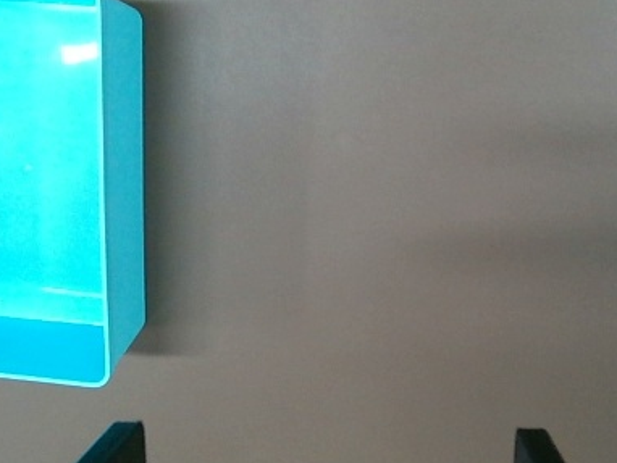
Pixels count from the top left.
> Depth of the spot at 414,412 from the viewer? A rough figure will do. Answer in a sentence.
The z-distance from the camera to the spot at 414,412 is 616 mm.
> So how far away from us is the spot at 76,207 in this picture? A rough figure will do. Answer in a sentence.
The estimated depth of the spot at 76,207 from the camera is 613 mm.
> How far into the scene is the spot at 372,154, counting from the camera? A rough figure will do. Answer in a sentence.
Relative to the camera, the spot at 372,154 sits at a depth of 561 mm.
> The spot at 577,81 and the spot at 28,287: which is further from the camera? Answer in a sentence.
Out of the spot at 577,81 and the spot at 28,287, the one further from the camera is the spot at 28,287.
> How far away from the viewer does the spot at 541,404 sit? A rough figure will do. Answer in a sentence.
As far as I can tell, the spot at 541,404 is 596 mm from the camera.
